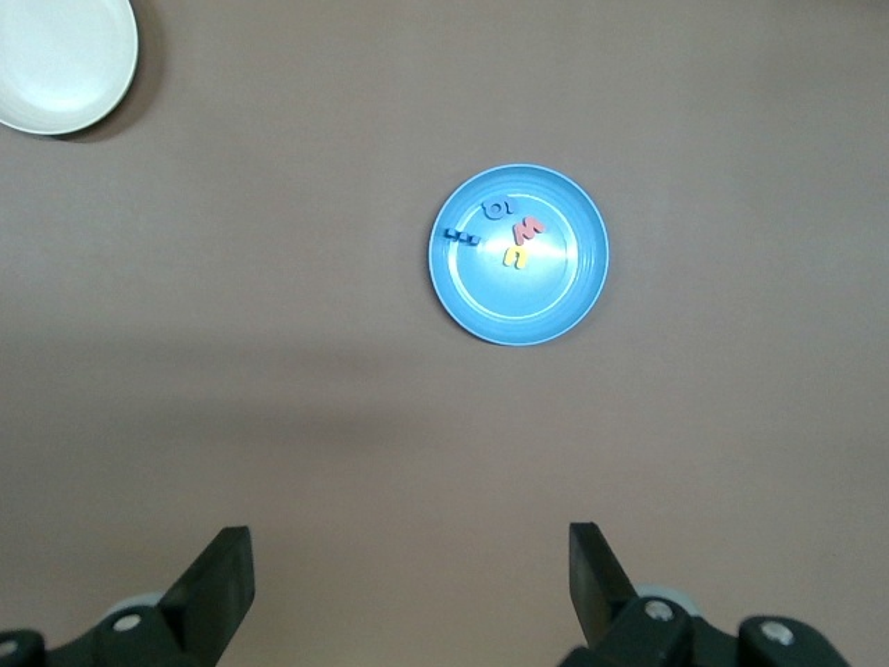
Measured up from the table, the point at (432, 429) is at 0 cm.
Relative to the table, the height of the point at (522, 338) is 2 cm.
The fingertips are 45 cm off the table.
